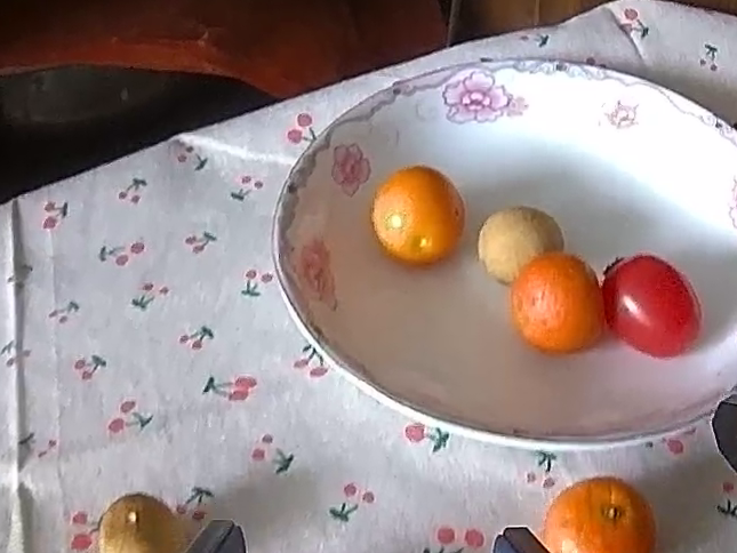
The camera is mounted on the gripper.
If I tell you to grab whichever is farther right in the image, which do you take, the small orange at (418, 214) or the tomato at (653, 312)? Answer: The tomato.
If the image is given a quarter turn counterclockwise, would the small orange at (418, 214) end up above or below the tomato at (653, 312)? Answer: Below.
